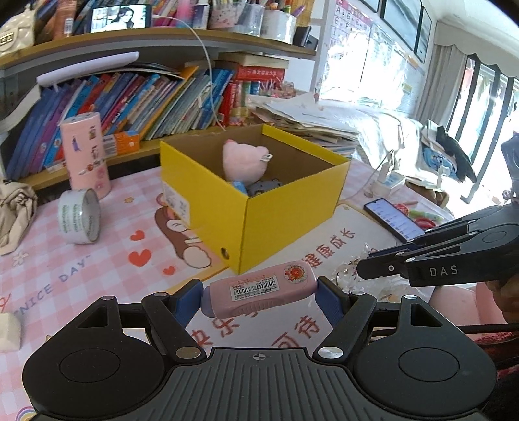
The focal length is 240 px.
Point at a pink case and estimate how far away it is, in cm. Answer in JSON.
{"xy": [276, 285], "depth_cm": 13.7}
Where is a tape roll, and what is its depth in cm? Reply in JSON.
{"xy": [78, 206], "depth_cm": 25.9}
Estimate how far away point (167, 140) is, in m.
0.354
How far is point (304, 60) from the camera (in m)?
0.745
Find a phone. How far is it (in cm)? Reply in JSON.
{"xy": [402, 227], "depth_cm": 44.0}
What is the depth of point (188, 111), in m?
0.589
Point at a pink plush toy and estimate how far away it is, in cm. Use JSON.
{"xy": [246, 161], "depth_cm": 39.7}
